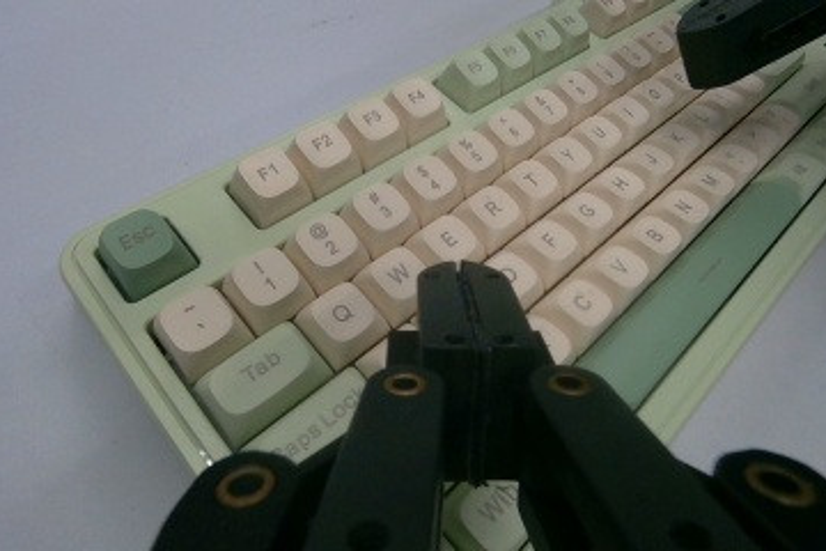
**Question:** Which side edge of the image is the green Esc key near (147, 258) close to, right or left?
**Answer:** Left.

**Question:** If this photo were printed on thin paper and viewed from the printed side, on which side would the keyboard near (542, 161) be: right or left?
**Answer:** Right.

